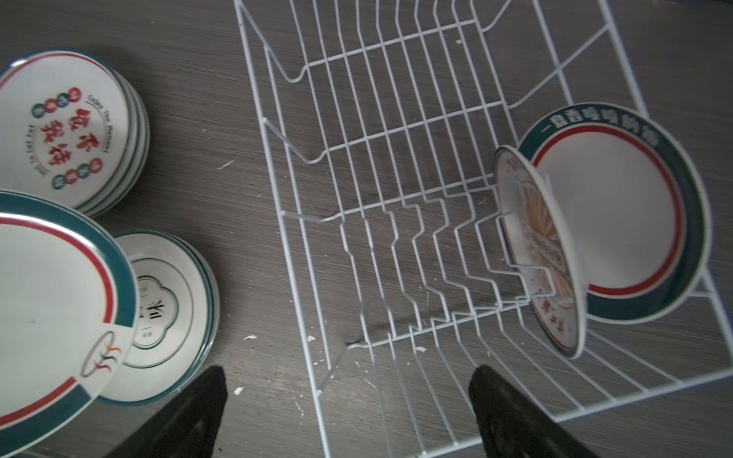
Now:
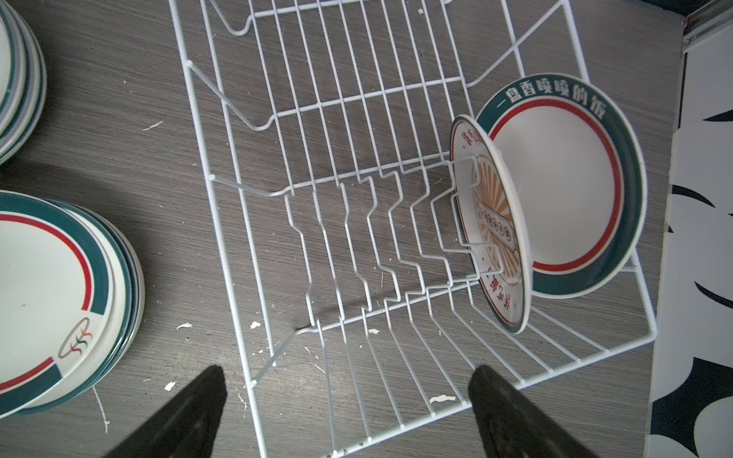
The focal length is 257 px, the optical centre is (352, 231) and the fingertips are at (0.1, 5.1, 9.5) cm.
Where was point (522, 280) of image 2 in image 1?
[575, 303]
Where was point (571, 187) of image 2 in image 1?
[628, 211]
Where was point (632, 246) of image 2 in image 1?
[699, 271]
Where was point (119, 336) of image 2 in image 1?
[202, 344]
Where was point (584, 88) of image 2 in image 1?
[635, 118]
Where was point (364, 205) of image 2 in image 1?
[408, 227]
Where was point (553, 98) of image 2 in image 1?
[601, 125]
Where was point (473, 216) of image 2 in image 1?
[521, 237]
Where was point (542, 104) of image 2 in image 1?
[590, 130]
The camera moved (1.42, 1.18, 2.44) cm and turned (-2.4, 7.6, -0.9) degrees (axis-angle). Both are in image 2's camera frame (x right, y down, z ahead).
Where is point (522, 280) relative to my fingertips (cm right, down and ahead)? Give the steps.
Same point in image 1: (575, 303)
Lens distortion: small, but non-square pixels can throw off triangulation
Estimated depth ~ 16.4 cm
Right of the camera ~ 10.9 cm
Down from the camera ~ 2.9 cm
From the fingertips = (right, down, depth) - fingertips = (10.9, 2.9, 16.4) - (0.1, 5.1, 9.5) = (10.8, -2.2, 6.9) cm
Is that point where the fingertips would close? no
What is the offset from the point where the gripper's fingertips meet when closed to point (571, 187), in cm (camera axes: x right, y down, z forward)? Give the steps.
Same point in image 1: (628, 211)
Lens distortion: small, but non-square pixels can throw off triangulation
Estimated depth ~ 19.9 cm
Right of the camera ~ 17.0 cm
Down from the camera ~ -3.2 cm
From the fingertips = (right, down, depth) - fingertips = (17.0, -3.2, 19.9) - (0.1, 5.1, 9.5) = (16.9, -8.3, 10.4) cm
Is that point where the fingertips would close? no
